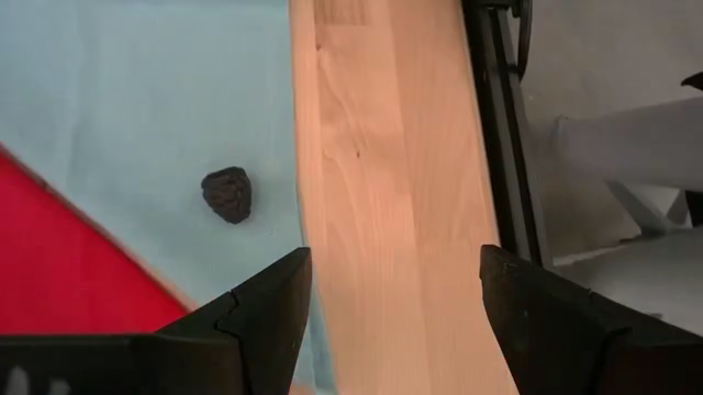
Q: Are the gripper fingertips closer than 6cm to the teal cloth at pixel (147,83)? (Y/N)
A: N
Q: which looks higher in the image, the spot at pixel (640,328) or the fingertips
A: the fingertips
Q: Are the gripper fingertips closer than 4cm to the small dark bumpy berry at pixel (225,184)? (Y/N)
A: N
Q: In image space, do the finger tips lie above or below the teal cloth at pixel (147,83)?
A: below
